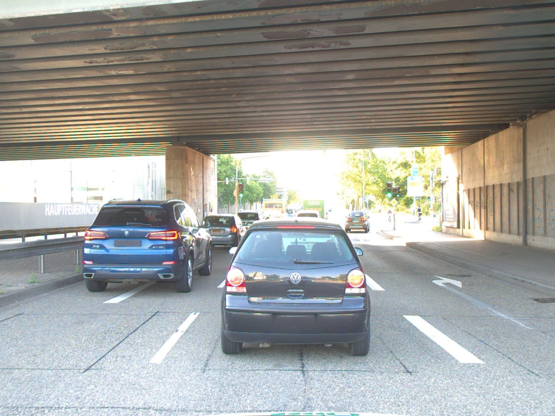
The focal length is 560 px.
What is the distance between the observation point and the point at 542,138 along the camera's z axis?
767 inches

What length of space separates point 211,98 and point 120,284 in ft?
29.9

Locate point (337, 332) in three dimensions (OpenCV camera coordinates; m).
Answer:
(0.59, 1.18, 5.53)

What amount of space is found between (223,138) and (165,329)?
23102mm

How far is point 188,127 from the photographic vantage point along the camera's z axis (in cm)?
2530

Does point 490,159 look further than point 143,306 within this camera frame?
Yes

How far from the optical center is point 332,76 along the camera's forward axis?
15522 mm

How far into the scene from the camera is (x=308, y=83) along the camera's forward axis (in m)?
16.7

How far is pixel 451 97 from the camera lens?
1882 centimetres

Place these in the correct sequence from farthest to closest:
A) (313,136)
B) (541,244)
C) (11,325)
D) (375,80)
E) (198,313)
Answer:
(313,136), (541,244), (375,80), (198,313), (11,325)

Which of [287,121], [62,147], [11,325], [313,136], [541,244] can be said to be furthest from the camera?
[62,147]

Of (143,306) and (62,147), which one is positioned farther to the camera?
(62,147)

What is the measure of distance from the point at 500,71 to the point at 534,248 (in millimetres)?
6654

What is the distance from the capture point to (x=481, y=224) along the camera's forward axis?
2704cm

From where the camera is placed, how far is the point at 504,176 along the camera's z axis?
23.6m

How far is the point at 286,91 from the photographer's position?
17.8 metres

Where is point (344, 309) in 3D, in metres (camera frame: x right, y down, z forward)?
(0.66, 0.95, 5.50)

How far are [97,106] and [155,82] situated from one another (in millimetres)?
4685

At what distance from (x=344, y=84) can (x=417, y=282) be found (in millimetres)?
6587

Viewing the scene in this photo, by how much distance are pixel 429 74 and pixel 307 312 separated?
11.6 metres

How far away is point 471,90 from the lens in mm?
17654

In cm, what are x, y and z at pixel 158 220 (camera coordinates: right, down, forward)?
(-216, 21, 1013)

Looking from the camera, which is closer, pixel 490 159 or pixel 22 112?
pixel 22 112
